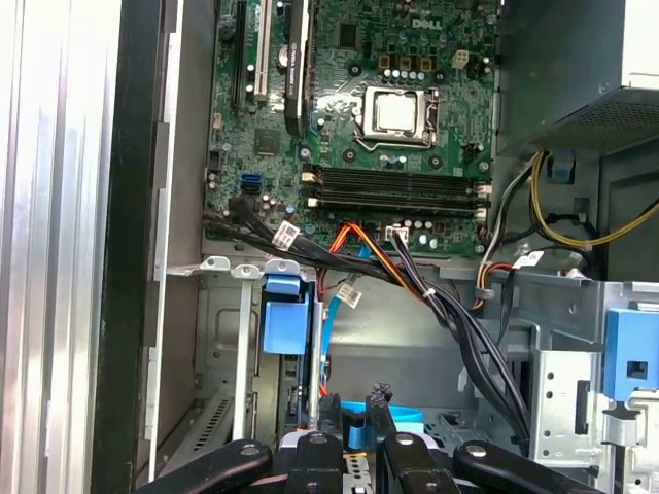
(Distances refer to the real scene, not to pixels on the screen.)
How far does the spot at pixel x=634, y=197 sit from the spot at pixel x=91, y=244? -> 463 mm
From the camera, how far is the spot at pixel x=391, y=328? -> 371 mm
Judging by depth only, is the spot at pixel x=220, y=431 nearer to the viewer than the spot at pixel x=91, y=244? -> yes
Give me the direct distance from the spot at pixel x=34, y=372 to the spot at pixel x=391, y=328. -> 317 mm
What's the as-the-crow-flies distance from the spot at pixel x=220, y=431 to the spot at pixel x=123, y=372? -> 114 mm
distance camera the spot at pixel x=634, y=197 -> 332 mm
Order the spot at pixel x=123, y=372 and the spot at pixel x=410, y=132 by distance to the camera: which is closest? -> the spot at pixel x=123, y=372
Looking at this photo, what's the depth of the spot at pixel x=34, y=372? -> 352 mm
